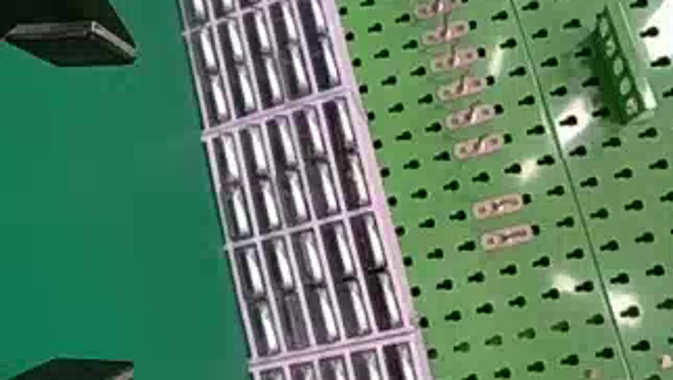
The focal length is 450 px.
distance from camera to point <72, 117> - 16.7 inches.
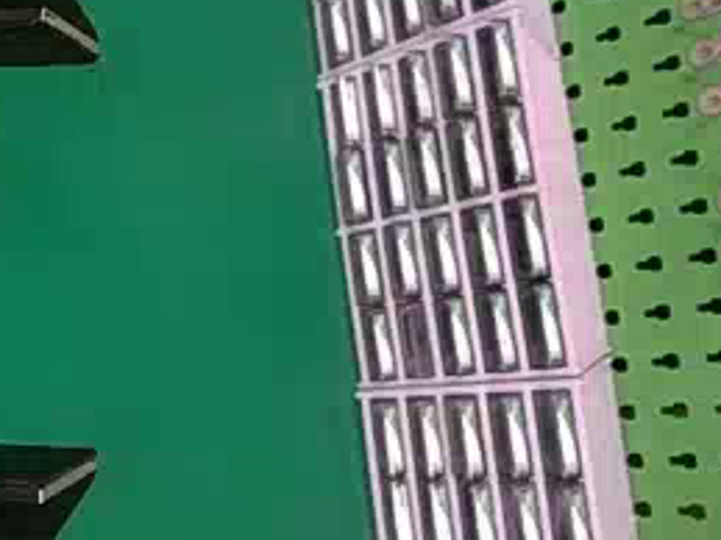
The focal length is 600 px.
distance from camera to point <101, 176> - 16.5 inches.
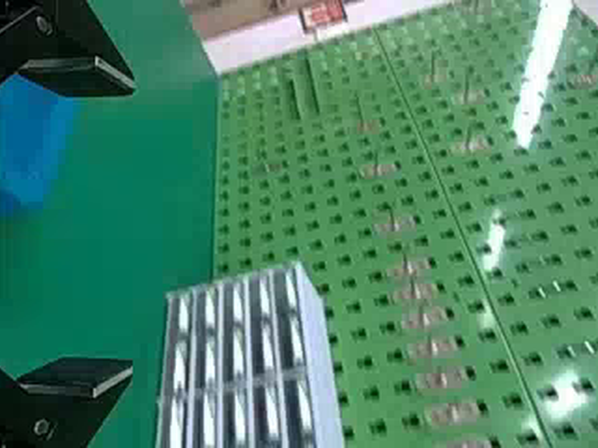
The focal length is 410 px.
distance from camera to point <199, 351> - 22.7 inches.
